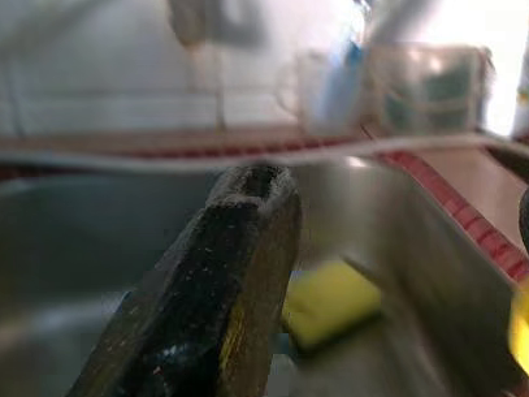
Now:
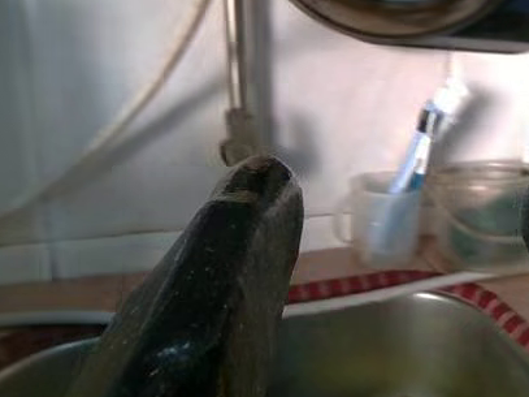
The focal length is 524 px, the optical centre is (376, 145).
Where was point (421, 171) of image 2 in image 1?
[362, 45]
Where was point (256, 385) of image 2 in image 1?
on the gripper
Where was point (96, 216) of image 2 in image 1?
[53, 76]
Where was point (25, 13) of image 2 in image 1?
out of view
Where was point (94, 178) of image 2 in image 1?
[48, 39]
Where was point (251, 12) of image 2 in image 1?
out of view
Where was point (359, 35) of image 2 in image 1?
out of view
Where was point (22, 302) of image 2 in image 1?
out of view
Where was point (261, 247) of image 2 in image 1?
on the gripper
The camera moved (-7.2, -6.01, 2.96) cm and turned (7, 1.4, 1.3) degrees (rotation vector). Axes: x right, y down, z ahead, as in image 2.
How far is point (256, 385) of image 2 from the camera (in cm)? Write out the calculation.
In image 1: it moves with the camera, so can't triangulate
Depth by eye ≈ 7.3 cm
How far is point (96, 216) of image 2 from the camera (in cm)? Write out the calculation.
In image 1: (53, 76)
Lens distortion: small
Corrected for the turn = (53, 76) rotated by (-7, -1.4, -1.3) degrees = (37, 147)
Disparity in y = 147 - 216 = -69 px
Pixels from centre = 147 - 145 = 2 px
Depth = (focal length × move down - pixels from centre × move ahead) / disparity = (524 × (-6.01) - 2 × 2.96) / (-69) = (-3149.24 - 5.92) / (-69) = -3155.16 / (-69) = 45.7 cm
